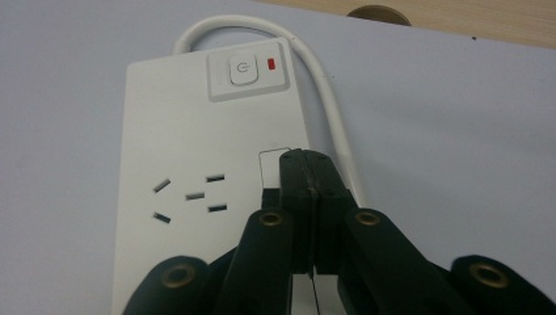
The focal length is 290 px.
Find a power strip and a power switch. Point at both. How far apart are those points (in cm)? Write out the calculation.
Power strip: at (213, 116), depth ≈ 13.1 cm
Power switch: at (244, 71), depth ≈ 13.6 cm
Difference in the image plane ≈ 2.6 cm
Depth difference = 13.6 - 13.1 = 0.5 cm
Total distance = √(difference in the image plane² + depth difference²) = √(2.6² + 0.5²) = 2.6 cm
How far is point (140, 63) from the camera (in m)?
0.147
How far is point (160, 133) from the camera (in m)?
0.131
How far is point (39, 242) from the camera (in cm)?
14.1
